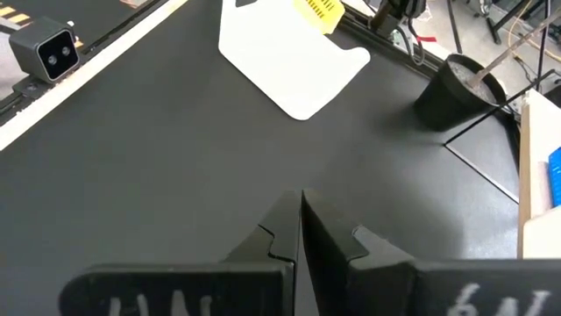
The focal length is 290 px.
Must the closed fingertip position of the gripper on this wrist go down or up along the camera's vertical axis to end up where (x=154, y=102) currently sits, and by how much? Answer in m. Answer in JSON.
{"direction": "up", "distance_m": 0.086}

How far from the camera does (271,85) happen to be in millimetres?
406

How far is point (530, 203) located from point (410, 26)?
46.4cm

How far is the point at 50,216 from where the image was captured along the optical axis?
9.75 inches

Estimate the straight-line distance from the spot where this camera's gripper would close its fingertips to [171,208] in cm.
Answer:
21.6

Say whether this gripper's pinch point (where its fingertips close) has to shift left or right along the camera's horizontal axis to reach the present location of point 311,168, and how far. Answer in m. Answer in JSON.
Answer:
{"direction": "right", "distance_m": 0.035}

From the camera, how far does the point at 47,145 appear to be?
277mm

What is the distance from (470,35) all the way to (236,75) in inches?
128.11

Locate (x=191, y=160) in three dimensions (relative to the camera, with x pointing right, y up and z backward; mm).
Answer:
(-96, -2, -324)

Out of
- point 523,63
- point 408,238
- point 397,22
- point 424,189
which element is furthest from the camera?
point 523,63

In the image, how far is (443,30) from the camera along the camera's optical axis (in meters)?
2.61

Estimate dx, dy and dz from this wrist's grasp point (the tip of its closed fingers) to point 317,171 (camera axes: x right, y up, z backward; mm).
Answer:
(43, 1, -272)

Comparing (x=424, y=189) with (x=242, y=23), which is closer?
(x=242, y=23)

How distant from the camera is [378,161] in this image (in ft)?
1.42

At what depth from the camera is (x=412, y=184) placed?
43.3 cm

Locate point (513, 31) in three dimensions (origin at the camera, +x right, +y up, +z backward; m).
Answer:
(2.646, 1.422, -3.189)

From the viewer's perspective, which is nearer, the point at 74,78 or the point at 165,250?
the point at 165,250

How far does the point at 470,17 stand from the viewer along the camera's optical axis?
3071 mm

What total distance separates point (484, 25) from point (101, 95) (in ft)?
12.93

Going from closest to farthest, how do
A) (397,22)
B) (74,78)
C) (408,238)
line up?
(74,78) < (408,238) < (397,22)

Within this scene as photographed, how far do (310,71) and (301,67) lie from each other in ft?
0.04

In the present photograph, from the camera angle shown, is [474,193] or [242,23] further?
[474,193]

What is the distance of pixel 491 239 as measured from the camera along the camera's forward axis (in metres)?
0.43

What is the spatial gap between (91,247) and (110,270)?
0.26 m

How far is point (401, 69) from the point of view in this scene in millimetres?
611

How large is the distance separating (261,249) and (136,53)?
1.294 feet

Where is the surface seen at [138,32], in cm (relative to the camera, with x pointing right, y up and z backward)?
(-19.1, 17.3, -39.3)
